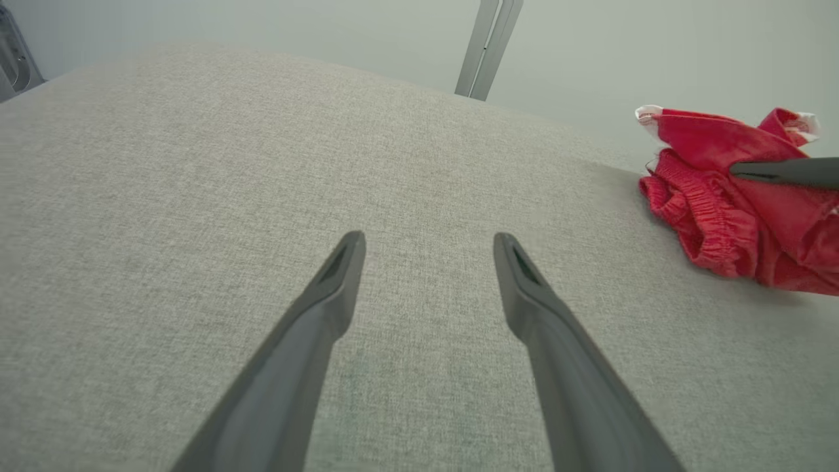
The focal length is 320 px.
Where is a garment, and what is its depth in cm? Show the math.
Position in the image: (707, 217)
Endpoints: (735, 277), (738, 120)
Size in pixels = sqrt((738 - 735)**2 + (277 - 120)**2) = 157 px
Actual size ~ 11.9 cm
Depth = focal length * actual size / size in pixels = 320 * 11.9 / 157 = 24.3 cm
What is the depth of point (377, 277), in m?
0.174
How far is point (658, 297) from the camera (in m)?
0.211
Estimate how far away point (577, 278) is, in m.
0.206
